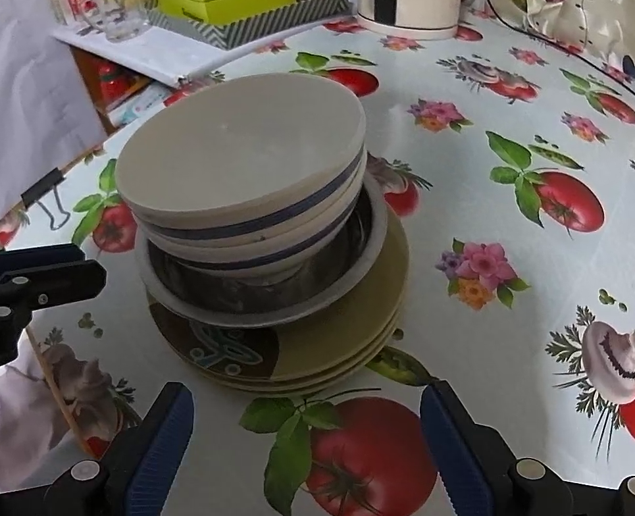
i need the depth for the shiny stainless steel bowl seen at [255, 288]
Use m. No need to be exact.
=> It's roughly 0.17 metres from the lens.
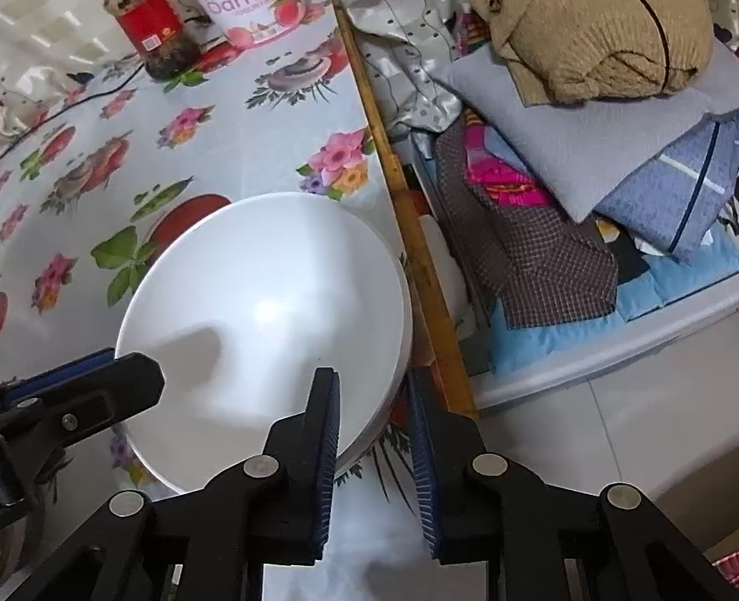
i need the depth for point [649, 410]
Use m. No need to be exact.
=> It's roughly 0.73 metres from the lens.
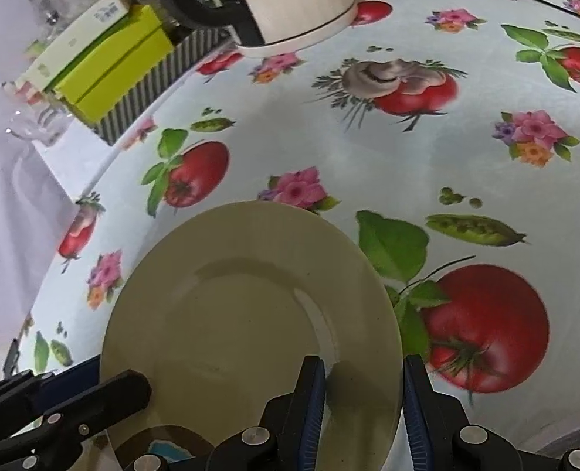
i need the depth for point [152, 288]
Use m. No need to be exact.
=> It's roughly 0.17 metres from the lens.
